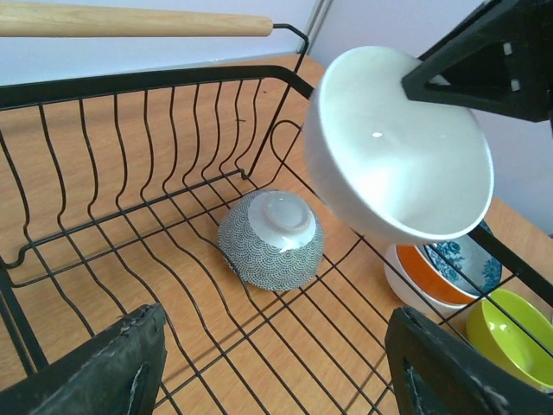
### What's the actual width across the blue-grey patterned bowl at (271, 238) in mm? Digits only.
95

### Using depth, how far is the blue-grey patterned bowl at (271, 238) from the dish rack at (125, 168) in mm? Digits only.
173

### Is it the blue-grey patterned bowl at (271, 238) or the white bowl at (400, 287) that's farther from the camera?
white bowl

### What's the camera depth reading for the dish rack in mm? Digits only.
355

